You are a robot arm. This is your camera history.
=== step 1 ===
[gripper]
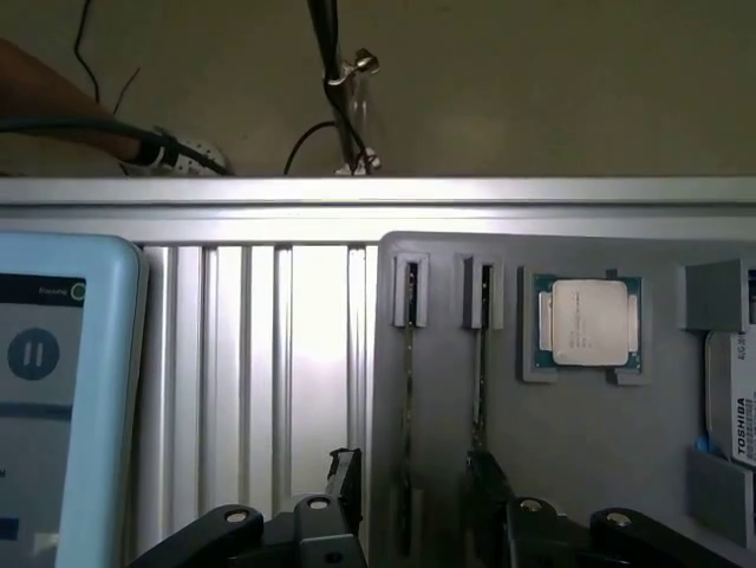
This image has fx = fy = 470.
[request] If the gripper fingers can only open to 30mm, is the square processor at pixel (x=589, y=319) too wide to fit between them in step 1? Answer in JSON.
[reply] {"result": true}
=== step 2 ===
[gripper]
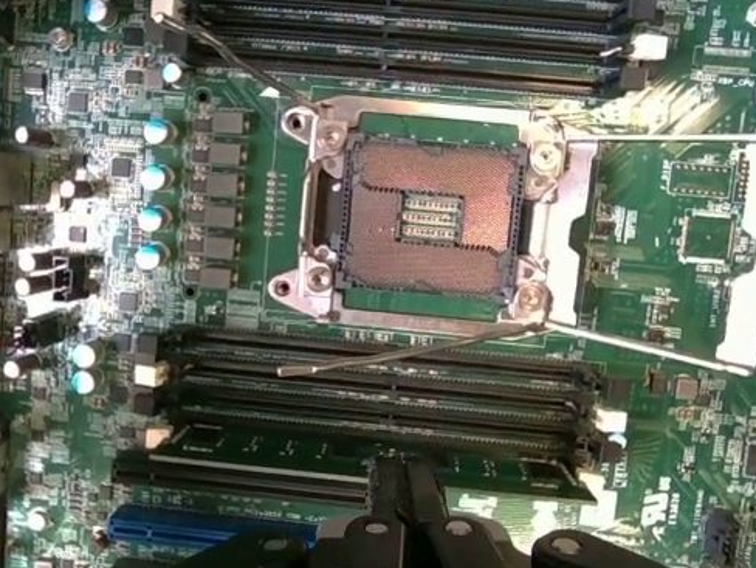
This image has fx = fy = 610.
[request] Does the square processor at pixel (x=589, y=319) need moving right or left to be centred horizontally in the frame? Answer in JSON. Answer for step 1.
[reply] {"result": "left"}
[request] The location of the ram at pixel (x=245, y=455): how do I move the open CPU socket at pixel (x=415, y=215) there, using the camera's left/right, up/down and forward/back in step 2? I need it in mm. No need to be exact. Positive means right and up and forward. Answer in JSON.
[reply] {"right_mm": -55, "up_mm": -75, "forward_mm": -15}
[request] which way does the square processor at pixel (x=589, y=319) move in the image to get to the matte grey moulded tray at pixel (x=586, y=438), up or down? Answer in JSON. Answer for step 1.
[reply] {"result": "down"}
